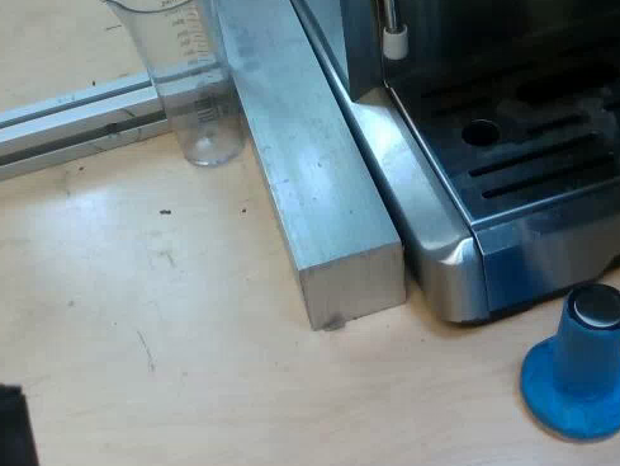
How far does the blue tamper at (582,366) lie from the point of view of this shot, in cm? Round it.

31 centimeters.

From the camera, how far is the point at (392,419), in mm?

355 millimeters.

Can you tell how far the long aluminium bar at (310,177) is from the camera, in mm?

393 millimeters.

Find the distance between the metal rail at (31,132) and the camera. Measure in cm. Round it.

48 centimeters.

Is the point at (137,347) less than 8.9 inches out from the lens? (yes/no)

No.

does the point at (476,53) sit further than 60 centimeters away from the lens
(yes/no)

No.

